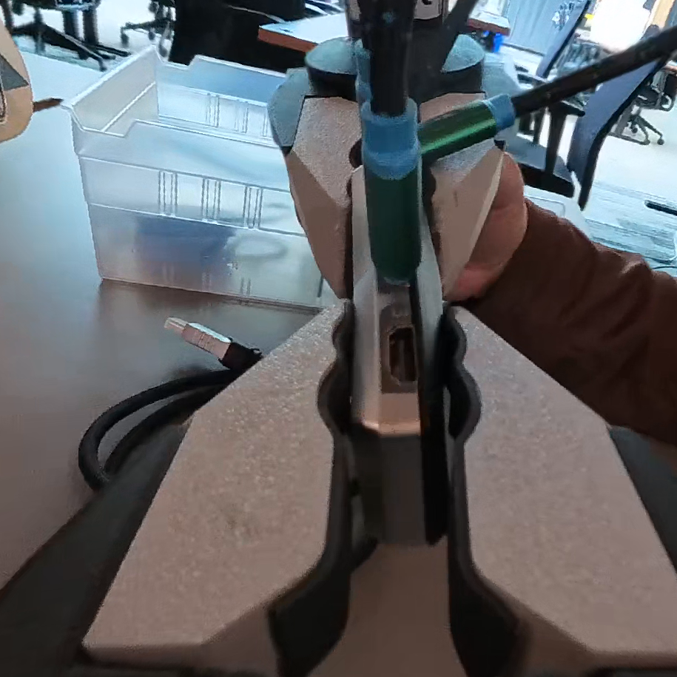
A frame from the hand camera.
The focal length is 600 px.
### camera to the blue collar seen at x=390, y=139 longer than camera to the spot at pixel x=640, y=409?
Nope

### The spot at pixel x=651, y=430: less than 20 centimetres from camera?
Nope

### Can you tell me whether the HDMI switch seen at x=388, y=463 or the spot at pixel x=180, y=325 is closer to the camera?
The HDMI switch seen at x=388, y=463

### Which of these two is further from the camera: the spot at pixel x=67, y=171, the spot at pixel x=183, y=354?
The spot at pixel x=67, y=171

